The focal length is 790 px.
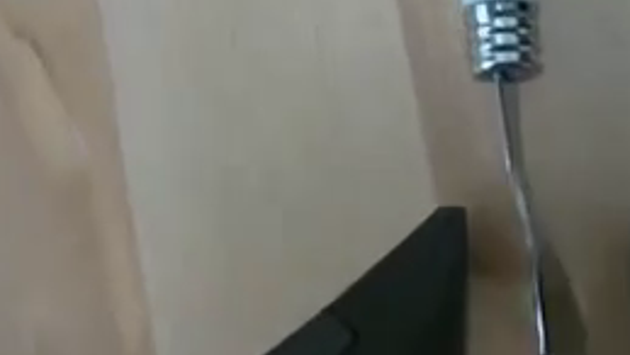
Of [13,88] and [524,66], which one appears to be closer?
[524,66]

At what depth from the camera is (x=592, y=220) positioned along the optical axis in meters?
0.105

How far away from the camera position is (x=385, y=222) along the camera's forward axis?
112mm

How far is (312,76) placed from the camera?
0.114m

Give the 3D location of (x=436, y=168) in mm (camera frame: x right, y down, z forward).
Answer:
(17, -1, 110)

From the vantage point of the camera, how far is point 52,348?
0.405 ft

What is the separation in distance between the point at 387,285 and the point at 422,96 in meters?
0.038

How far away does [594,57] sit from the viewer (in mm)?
105

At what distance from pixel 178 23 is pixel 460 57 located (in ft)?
0.136

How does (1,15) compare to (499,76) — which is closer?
(499,76)

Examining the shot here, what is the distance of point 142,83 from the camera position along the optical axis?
0.396ft

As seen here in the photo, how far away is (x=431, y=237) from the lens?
0.094 metres

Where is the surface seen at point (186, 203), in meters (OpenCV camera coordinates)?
(-0.017, 0.003, 0.119)

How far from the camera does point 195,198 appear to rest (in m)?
0.118

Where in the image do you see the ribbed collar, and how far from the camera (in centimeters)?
(504, 40), 10.2 centimeters

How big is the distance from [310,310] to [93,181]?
0.036m

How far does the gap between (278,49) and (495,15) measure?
32 mm
